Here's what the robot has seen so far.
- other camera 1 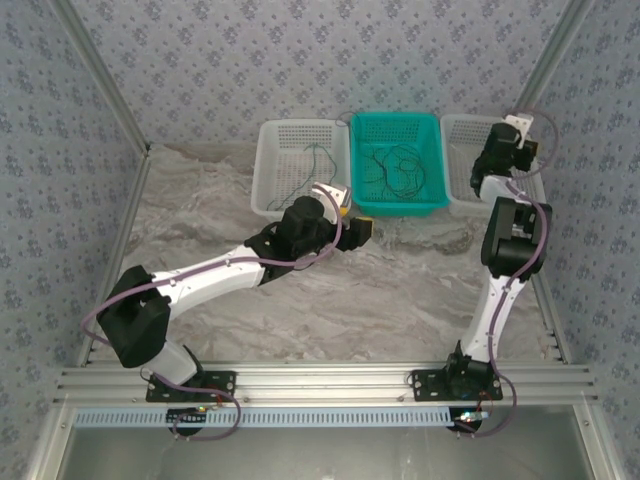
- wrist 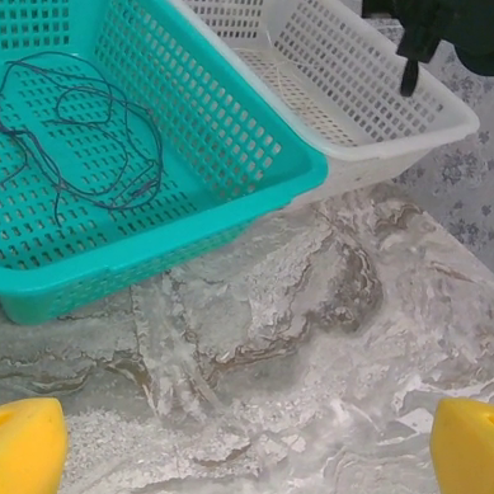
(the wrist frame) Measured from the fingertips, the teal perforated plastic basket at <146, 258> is 176 mm away.
